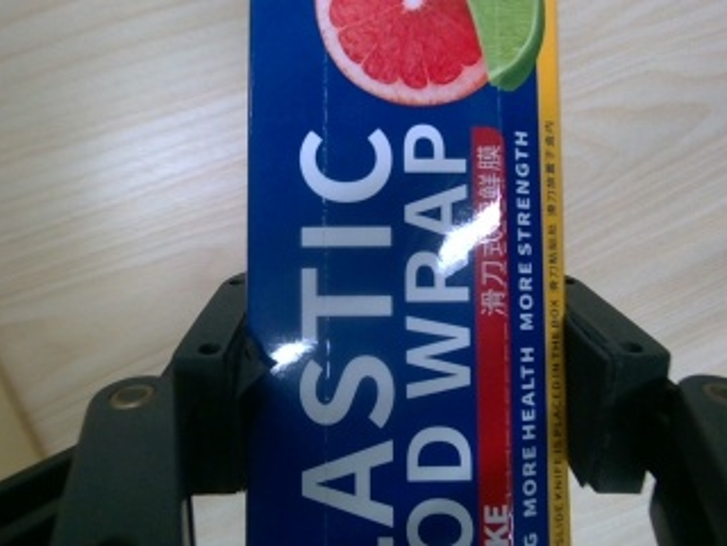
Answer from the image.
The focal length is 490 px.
Operator: How much distance separates the camera from the box @ 400,274?
A. 44 millimeters B. 12 millimeters C. 23 millimeters D. 83 millimeters
Robot: D
Operator: Does the spot at pixel 162,192 or the spot at pixel 687,305 sit farther from the camera?
A. the spot at pixel 687,305 B. the spot at pixel 162,192
Robot: A
Operator: What depth would a depth sensor at the camera report for the spot at pixel 578,96?
A. 456 millimeters B. 238 millimeters C. 65 millimeters D. 124 millimeters
Robot: B
Operator: Check: the spot at pixel 514,285 nearer than 200 millimeters to camera?
A. No B. Yes
Robot: B
Operator: What's the z-distance of the spot at pixel 273,481 from the camera?
A. 79 millimeters B. 126 millimeters
Robot: A
